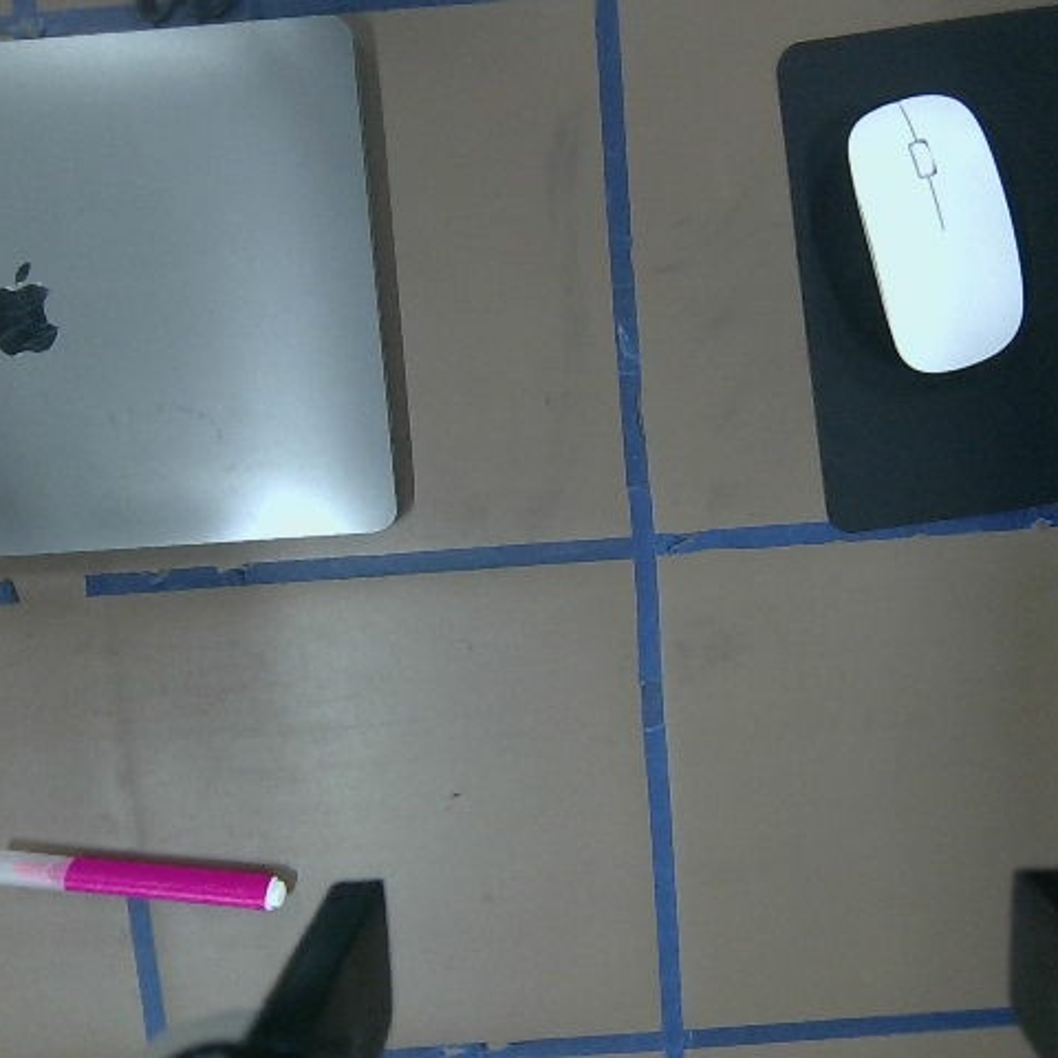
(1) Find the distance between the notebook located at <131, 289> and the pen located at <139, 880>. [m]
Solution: Approximately 0.266 m.
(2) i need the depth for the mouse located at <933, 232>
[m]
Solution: Estimated at 0.412 m.
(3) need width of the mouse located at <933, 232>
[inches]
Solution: Something like 2.3 in.
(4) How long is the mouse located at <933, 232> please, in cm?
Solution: Roughly 11.3 cm at its longest.
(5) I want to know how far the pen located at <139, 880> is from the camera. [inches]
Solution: Maybe 18.3 in.
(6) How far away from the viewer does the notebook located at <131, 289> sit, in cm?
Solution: Roughly 43.3 cm from the viewpoint.
